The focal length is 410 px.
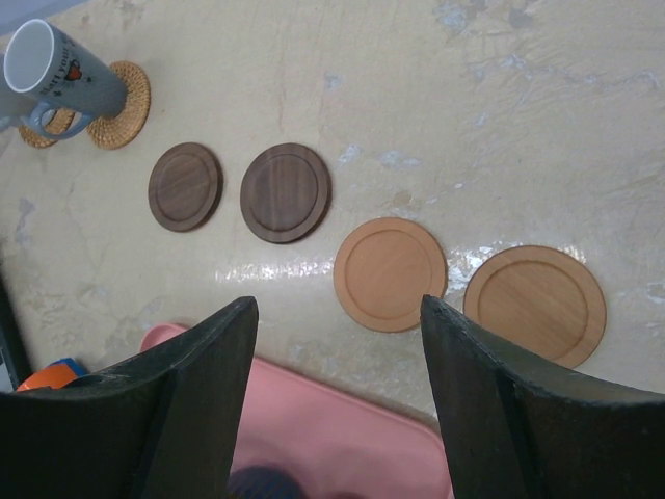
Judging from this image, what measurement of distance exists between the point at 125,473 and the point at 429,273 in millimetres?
264

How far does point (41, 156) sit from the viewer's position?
0.499 metres

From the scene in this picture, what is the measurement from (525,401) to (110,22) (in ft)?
1.929

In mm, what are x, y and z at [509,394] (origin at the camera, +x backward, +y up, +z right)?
(-72, -24, 30)

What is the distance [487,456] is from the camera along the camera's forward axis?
83mm

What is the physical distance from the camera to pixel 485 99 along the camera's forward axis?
309 mm

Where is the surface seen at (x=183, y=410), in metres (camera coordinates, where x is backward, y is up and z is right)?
(-0.082, -0.031, -0.032)

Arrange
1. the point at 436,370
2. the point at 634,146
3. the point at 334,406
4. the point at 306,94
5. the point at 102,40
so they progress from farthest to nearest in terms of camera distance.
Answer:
the point at 102,40 > the point at 306,94 > the point at 334,406 > the point at 634,146 > the point at 436,370

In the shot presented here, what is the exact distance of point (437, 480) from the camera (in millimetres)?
295

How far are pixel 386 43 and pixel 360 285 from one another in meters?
0.205

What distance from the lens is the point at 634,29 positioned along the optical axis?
27.7 cm

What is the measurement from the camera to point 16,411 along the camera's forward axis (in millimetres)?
44

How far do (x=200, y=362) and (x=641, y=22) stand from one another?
1.153 ft

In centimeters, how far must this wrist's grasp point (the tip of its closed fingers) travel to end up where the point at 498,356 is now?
7.0

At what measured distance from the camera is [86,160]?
1.533ft

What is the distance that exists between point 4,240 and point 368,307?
487 millimetres

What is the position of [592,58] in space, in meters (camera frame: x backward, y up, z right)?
(-0.285, 0.139, 0.178)

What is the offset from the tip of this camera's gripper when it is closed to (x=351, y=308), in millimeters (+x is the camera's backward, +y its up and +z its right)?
(-179, -24, 10)

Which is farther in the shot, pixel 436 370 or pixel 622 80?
pixel 622 80

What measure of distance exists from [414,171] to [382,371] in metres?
0.160

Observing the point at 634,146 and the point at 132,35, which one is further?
the point at 132,35

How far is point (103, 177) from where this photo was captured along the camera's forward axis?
45.5 cm

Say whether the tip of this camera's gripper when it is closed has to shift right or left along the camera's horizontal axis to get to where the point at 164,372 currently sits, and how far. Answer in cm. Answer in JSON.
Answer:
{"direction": "left", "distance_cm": 3.3}

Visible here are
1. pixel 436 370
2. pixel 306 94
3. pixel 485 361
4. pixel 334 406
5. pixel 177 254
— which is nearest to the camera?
pixel 485 361

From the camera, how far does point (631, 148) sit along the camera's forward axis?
27.1cm

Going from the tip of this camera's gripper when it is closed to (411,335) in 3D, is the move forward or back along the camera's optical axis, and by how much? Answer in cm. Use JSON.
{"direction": "forward", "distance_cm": 16.5}

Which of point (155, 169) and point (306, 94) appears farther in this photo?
point (155, 169)
